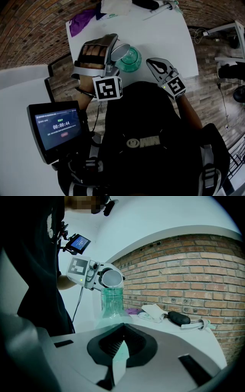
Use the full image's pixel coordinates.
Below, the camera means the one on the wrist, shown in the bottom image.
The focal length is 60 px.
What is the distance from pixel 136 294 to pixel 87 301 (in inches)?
46.21

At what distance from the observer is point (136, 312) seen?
0.55m

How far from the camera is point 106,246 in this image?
764 mm

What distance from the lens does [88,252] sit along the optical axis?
3.743 ft

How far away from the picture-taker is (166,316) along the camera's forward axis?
0.39m

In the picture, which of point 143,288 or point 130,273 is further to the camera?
point 130,273

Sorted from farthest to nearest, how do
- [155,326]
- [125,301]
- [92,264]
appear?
[125,301] → [155,326] → [92,264]

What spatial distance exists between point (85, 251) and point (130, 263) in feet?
4.35

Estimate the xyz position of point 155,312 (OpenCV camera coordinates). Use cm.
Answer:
(22.2, 12.5, 37.0)

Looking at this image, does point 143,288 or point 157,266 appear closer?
point 157,266

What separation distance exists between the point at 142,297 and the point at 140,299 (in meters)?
0.03

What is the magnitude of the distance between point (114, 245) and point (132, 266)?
398 millimetres

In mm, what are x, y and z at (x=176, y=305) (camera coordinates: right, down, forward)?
(407, 90, 356)

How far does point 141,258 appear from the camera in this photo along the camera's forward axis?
0.54 meters

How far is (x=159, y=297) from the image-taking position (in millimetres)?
448

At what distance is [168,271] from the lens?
1.239 ft

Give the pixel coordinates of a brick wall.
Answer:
(191, 272)

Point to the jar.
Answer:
[112, 303]

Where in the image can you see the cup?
[112, 277]

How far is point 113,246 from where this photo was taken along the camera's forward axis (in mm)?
642
